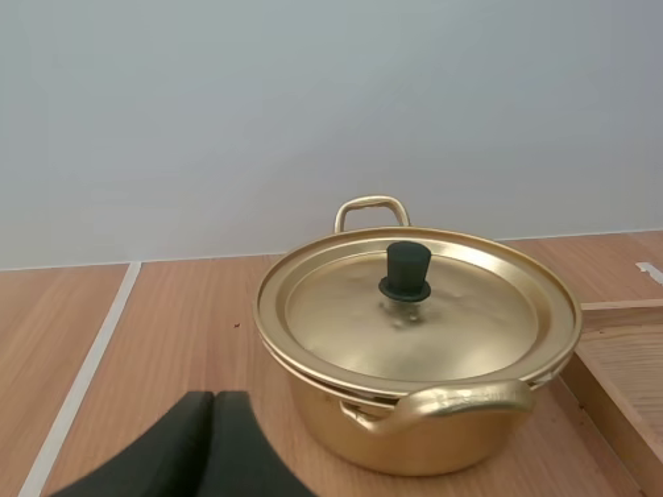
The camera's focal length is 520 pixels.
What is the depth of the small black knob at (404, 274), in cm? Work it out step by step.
Real size ≈ 3.2 cm
Opposite edges: (404, 241), (404, 301)
Size in pixels = 301 − 241 = 60 px
Depth = focal length × real size / size in pixels = 520 × 3.2 / 60 = 27.7 cm
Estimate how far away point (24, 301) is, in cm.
45.5
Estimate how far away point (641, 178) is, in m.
0.456
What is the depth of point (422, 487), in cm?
26.2
